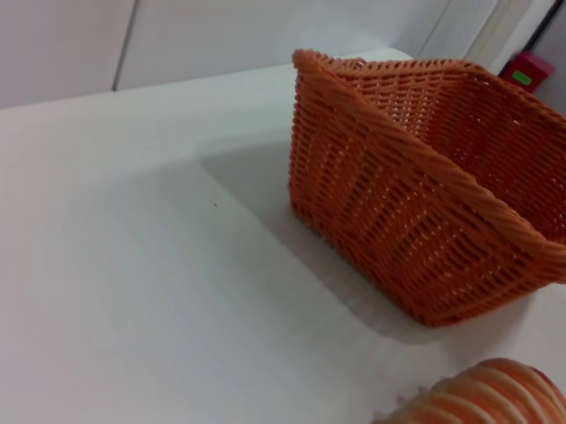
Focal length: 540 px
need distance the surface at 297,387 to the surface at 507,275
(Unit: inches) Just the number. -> 4.5
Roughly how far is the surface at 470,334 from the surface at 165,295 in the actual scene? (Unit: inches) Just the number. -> 7.5
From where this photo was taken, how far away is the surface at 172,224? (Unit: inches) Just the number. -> 11.9
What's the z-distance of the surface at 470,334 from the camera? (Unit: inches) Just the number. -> 13.1
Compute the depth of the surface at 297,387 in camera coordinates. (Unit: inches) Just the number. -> 9.7
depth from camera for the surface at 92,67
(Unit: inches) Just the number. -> 14.5
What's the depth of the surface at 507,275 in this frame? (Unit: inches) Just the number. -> 10.4
